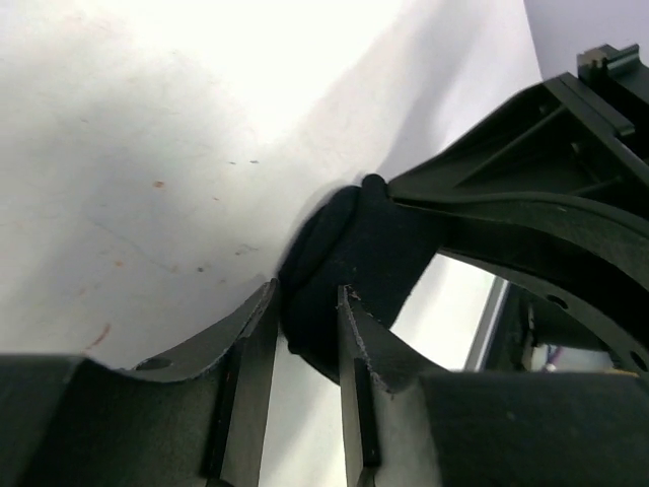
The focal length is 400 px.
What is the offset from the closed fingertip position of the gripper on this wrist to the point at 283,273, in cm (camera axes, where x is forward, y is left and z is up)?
(1.4, 1.0, 0.6)

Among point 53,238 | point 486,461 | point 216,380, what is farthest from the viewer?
point 53,238

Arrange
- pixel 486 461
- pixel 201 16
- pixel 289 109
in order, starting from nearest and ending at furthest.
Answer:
pixel 486 461, pixel 201 16, pixel 289 109

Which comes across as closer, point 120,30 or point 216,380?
point 216,380

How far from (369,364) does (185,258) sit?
0.081 m

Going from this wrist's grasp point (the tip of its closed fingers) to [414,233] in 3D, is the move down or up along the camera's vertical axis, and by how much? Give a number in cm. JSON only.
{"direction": "up", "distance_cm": 2.3}

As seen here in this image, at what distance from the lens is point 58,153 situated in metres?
0.106

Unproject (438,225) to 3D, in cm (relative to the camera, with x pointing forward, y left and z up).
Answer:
(17.8, -5.2, 0.9)

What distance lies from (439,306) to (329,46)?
17.2 centimetres

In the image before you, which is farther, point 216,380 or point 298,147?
point 298,147

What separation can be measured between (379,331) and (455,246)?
9.8 cm

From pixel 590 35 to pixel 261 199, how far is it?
1.520 feet

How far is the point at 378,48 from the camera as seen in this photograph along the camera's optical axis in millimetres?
214

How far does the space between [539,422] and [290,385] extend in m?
0.145

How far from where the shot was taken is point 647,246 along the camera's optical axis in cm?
10.0

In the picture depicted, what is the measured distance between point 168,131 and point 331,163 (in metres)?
0.079

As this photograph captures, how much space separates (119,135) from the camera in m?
0.118

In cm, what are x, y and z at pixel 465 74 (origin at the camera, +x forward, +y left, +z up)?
(29.8, -10.8, 13.0)

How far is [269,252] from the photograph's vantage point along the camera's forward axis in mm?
159

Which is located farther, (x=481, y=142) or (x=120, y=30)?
(x=481, y=142)

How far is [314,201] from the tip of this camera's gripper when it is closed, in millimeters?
48

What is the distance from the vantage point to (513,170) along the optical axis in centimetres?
15.6

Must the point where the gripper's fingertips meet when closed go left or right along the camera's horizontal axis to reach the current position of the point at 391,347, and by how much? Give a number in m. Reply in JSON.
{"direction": "right", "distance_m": 0.021}

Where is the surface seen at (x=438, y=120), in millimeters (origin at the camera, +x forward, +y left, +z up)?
(265, -77, 84)

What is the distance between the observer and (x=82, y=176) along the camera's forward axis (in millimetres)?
110

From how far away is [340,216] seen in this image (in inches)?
6.83

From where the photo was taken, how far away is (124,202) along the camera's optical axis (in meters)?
0.119
